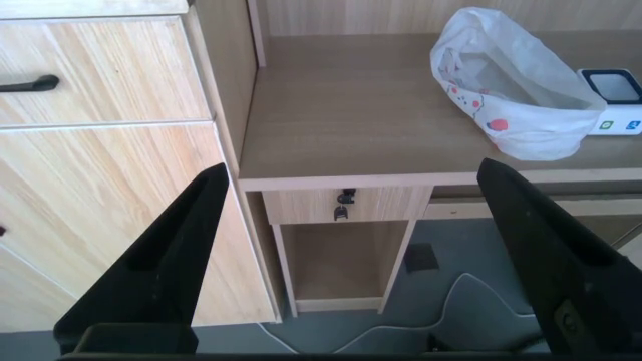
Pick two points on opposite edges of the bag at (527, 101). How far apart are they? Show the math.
True span ~ 33.7 cm
Edges: (444, 27), (578, 148)
Apparent span = sqrt((578 - 444)**2 + (148 - 27)**2) = 181 px
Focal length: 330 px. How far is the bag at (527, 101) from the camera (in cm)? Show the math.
Distance = focal length * true span / apparent span = 330 * 33.7 / 181 = 61.4 cm
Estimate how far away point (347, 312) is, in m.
1.08
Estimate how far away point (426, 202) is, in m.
0.60
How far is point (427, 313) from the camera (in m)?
1.08
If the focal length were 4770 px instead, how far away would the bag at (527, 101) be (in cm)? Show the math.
Distance = focal length * true span / apparent span = 4770 * 33.7 / 181 = 888.1 cm
